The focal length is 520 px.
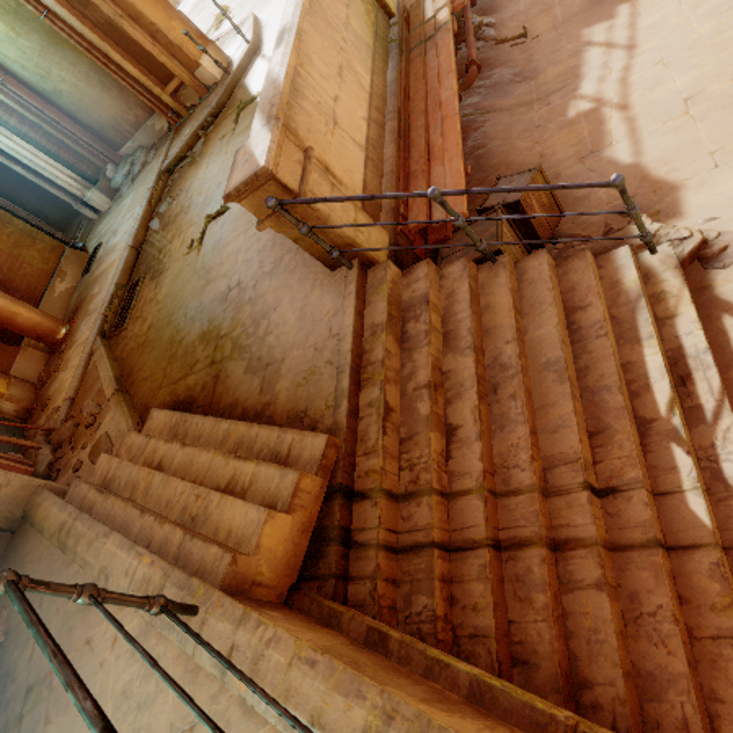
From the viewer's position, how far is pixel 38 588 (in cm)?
243

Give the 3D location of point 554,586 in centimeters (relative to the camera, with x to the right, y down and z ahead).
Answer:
(116, 135, 318)

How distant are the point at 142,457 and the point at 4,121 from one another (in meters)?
9.14

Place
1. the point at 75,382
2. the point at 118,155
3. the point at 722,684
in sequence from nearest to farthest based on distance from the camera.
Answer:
the point at 722,684 → the point at 75,382 → the point at 118,155

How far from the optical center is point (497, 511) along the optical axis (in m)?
3.53

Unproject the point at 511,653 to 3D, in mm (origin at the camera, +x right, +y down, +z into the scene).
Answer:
(874, 1710, 3105)

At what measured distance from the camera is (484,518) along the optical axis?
340cm

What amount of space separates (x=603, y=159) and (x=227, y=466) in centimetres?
520

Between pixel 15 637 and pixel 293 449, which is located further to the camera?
pixel 15 637

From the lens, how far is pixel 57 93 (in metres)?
10.8

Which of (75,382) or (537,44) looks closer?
(75,382)

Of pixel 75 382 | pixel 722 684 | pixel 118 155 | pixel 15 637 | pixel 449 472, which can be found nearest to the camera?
pixel 722 684

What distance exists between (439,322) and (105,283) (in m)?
7.12

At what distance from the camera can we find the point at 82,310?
9429 mm

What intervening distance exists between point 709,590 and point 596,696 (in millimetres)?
919

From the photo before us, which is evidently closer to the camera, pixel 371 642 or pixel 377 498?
pixel 371 642

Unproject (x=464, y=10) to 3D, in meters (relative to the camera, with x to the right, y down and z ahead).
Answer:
(1.82, -6.55, 9.38)

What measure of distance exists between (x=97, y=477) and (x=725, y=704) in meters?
5.33

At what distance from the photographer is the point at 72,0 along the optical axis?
365 inches

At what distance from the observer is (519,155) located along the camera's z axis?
674 centimetres

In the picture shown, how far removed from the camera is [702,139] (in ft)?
16.8

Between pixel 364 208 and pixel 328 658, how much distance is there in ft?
13.1

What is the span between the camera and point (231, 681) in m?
2.59
